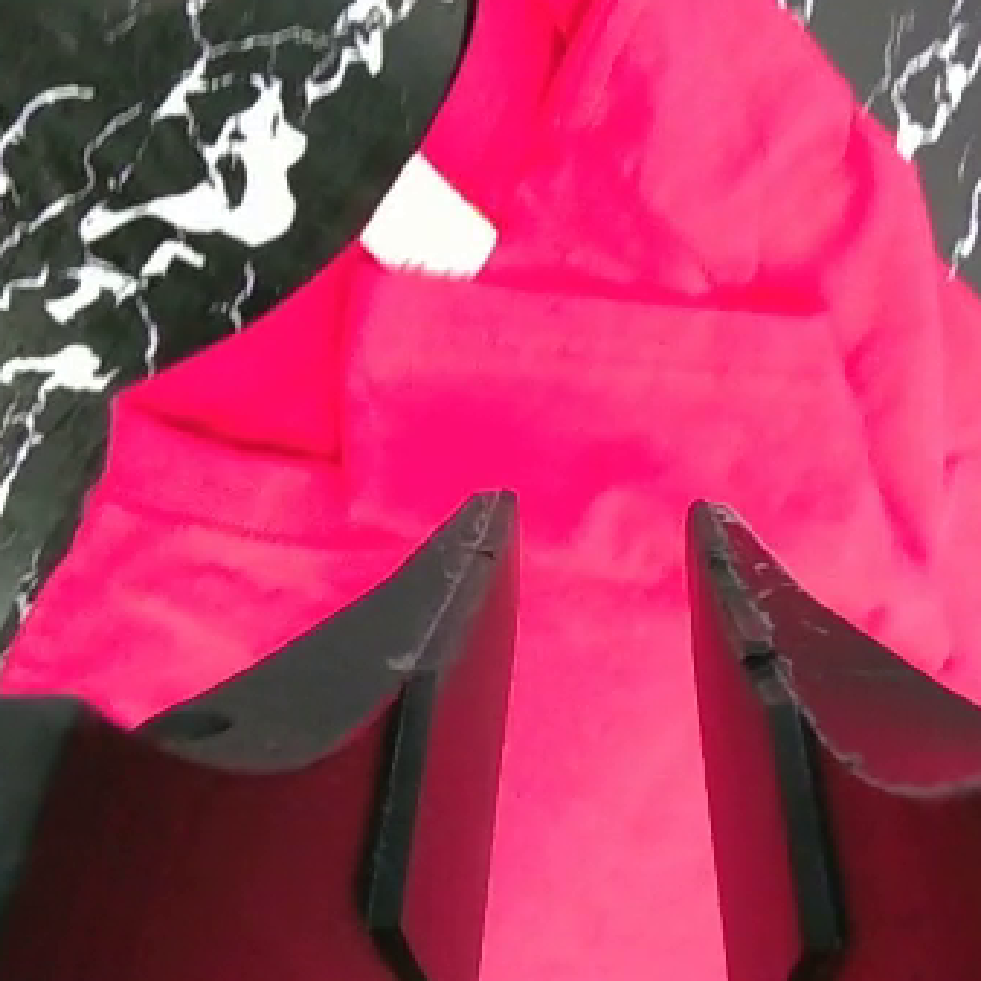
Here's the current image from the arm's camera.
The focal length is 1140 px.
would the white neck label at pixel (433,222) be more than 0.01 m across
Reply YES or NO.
YES
